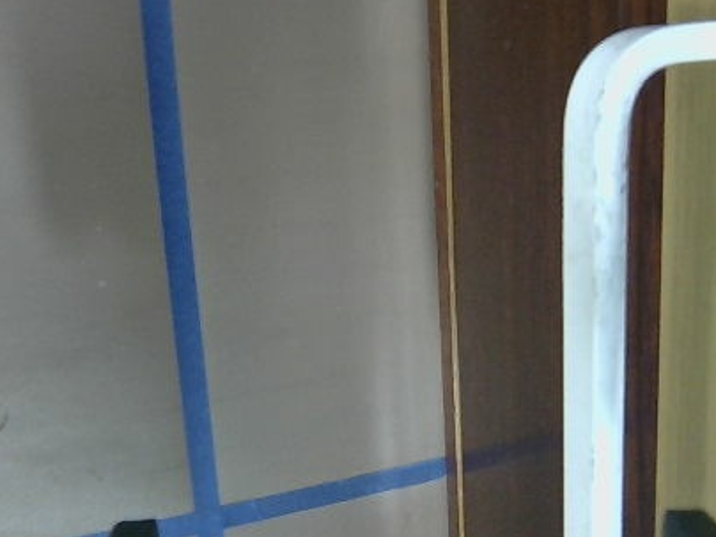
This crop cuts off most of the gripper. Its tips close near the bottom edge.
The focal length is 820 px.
Q: Hey, is the white bar handle at pixel <591, 344> within 0.08 m of your fingertips right now?
A: Yep
